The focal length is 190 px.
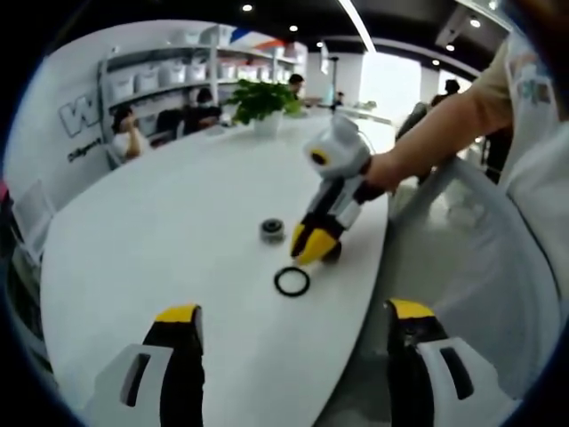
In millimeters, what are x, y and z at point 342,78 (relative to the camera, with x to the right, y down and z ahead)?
(1457, -3917, 4078)

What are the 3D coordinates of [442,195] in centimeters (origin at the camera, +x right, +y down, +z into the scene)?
(25.8, -4.0, 24.4)

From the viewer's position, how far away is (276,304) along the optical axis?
8.44 inches

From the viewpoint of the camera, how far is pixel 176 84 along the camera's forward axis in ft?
4.692

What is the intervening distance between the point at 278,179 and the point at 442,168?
375 mm

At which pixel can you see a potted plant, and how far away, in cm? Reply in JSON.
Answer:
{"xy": [262, 99], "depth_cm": 71.7}

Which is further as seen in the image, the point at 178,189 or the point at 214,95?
the point at 214,95

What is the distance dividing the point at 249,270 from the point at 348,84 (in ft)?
18.508

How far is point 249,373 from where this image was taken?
14.5 cm

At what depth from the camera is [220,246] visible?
288 mm

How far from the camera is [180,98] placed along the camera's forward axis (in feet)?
6.320

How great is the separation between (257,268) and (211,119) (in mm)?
1994

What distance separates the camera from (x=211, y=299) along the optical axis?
0.214 m

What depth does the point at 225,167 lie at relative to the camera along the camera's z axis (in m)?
0.551

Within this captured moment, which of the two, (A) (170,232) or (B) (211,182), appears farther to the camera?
(B) (211,182)

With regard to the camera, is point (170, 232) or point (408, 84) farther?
point (408, 84)

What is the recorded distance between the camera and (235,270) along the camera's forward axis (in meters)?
0.253

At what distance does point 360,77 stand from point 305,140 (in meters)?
4.970
